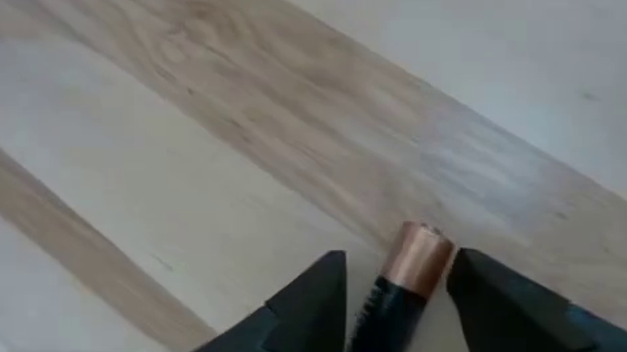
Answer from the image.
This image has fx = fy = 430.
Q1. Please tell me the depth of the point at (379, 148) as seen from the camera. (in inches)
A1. approximately 4.1 in

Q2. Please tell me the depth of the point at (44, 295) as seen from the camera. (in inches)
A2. approximately 4.8 in

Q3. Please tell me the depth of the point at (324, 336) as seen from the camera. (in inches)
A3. approximately 2.8 in

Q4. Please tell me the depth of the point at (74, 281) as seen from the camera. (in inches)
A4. approximately 4.7 in

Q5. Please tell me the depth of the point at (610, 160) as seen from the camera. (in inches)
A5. approximately 3.6 in

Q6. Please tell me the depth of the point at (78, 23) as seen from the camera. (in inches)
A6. approximately 5.3 in

